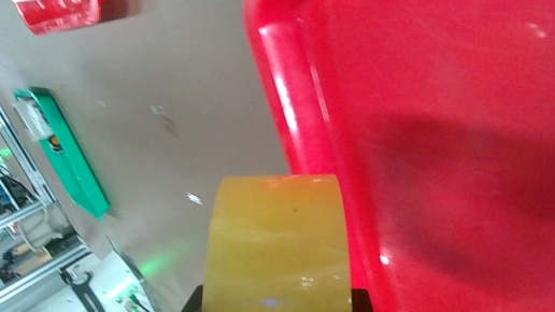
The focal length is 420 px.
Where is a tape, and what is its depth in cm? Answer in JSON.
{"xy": [278, 275], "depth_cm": 14.7}
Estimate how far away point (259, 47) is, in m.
0.265
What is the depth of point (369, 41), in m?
0.242
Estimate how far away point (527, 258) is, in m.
0.238
